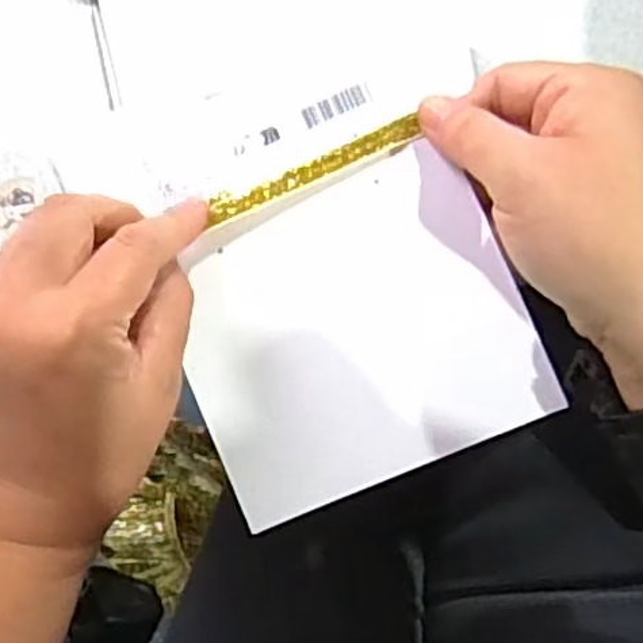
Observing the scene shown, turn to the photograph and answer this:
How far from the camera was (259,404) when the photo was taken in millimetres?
328

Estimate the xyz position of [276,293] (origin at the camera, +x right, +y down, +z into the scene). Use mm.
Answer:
(-19, -11, 330)

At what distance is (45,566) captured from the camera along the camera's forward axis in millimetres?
269

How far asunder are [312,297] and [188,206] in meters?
0.060

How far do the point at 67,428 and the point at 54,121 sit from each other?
146 mm

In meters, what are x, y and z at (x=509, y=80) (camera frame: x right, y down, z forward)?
(0.067, -0.088, 0.319)

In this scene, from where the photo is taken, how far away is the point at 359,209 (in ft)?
1.088

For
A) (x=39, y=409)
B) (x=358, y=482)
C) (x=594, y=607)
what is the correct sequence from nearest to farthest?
(x=39, y=409) → (x=358, y=482) → (x=594, y=607)

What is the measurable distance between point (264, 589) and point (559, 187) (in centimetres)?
28.5

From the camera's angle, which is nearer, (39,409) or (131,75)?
(39,409)

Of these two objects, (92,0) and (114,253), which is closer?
(114,253)

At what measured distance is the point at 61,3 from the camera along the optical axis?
0.350 meters

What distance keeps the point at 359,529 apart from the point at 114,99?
0.267 m

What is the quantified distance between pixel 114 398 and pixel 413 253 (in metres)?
0.131

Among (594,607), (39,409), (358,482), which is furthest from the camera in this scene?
(594,607)

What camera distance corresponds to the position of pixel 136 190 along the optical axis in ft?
1.091

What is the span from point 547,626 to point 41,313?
30.3cm

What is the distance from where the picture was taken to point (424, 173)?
1.083ft

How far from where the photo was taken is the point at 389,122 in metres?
0.331

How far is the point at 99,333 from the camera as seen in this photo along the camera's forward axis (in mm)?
257

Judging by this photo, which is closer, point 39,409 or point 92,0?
point 39,409

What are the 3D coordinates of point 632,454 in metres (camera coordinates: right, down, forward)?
(0.105, 0.045, 0.301)

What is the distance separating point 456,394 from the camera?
12.97 inches
